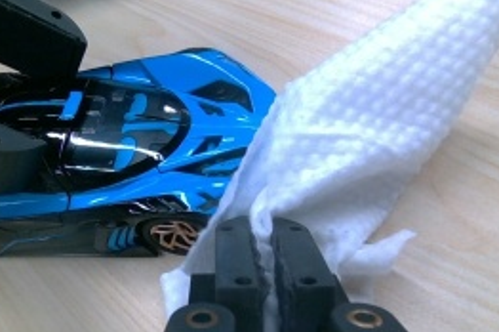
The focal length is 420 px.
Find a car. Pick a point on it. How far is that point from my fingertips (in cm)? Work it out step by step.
Where the fingertips would meet: pixel (255, 250), depth ≈ 11.2 cm
Car: pixel (145, 124), depth ≈ 12.2 cm
Ahead = object depth - fingertip depth = 12.2 - 11.2 = 1.0 cm
Right of the fingertips ≈ -3.2 cm
Down from the fingertips ≈ -3.6 cm
Straight-line distance = sqrt(ahead^2 + right^2 + down^2) = sqrt(1.0^2 + (-3.2)^2 + (-3.6)^2) = 4.9 cm
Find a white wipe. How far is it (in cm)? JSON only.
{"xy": [359, 121], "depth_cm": 9.2}
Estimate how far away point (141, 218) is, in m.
0.114
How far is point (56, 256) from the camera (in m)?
0.136
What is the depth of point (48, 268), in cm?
13.4
